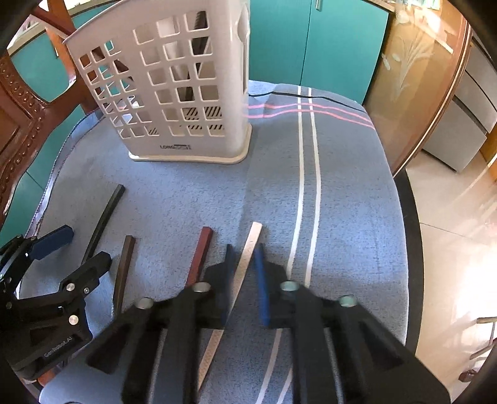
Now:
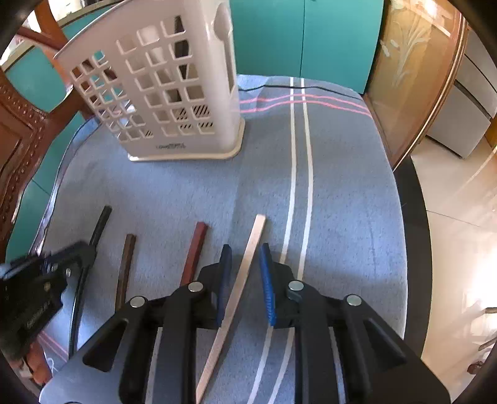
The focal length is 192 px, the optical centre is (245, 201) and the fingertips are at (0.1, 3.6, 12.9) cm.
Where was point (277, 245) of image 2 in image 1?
[284, 253]
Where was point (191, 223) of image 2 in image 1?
[196, 228]
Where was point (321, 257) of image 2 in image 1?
[328, 266]
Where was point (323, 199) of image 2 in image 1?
[330, 209]
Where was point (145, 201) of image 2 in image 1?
[146, 202]
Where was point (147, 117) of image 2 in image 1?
[155, 115]
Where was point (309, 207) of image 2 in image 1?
[317, 216]
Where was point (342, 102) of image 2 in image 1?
[347, 113]
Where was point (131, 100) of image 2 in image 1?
[138, 96]
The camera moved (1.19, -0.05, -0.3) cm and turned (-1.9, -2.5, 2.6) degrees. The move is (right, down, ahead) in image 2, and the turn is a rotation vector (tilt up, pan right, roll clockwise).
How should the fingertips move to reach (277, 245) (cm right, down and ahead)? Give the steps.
Same point in image 1: (284, 253)
Lens distortion: small
With the camera's turn undone = (284, 253) rotated by (1.9, 2.5, -2.6) degrees = (295, 245)
Shift in x = 295 - 277 = 18 px
Pixels from centre = 295 - 245 = 50 px
Depth = (focal length · move right - pixels from centre · move ahead) / shift = (192 · 1.19 - 50 · (-0.3)) / 18 = (228.48 - (-15)) / 18 = 243.48 / 18 = 13.5 cm
Right of the camera = (x - centre x) · depth / focal length = (277 - 245) · 13.5 / 192 = 2.2 cm
Down from the camera = (y - centre y) · depth / focal length = (245 - 201) · 13.5 / 192 = 3.1 cm
From the fingertips = (right, down, depth) - fingertips = (2.2, 3.1, 13.5) - (0.1, 3.6, 12.9) = (2.1, -0.5, 0.6) cm
Would closing now pinch that exact spot? maybe
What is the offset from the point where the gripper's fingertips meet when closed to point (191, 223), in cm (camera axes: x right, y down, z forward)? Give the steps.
Same point in image 1: (196, 228)
Lens distortion: small
With the camera's turn undone = (196, 228) rotated by (1.9, 2.5, -2.6) degrees = (206, 223)
Shift in x = 206 - 191 = 15 px
Pixels from centre = 206 - 245 = -39 px
Depth = (focal length · move right - pixels from centre · move ahead) / shift = (192 · 1.19 - (-39) · (-0.3)) / 15 = (228.48 - 11.7) / 15 = 216.78 / 15 = 14.5 cm
Right of the camera ≈ -4.2 cm
Down from the camera ≈ 1.7 cm
From the fingertips = (right, down, depth) - fingertips = (-4.2, 1.7, 14.5) - (0.1, 3.6, 12.9) = (-4.3, -1.9, 1.6) cm
Would closing now pinch that exact spot? no
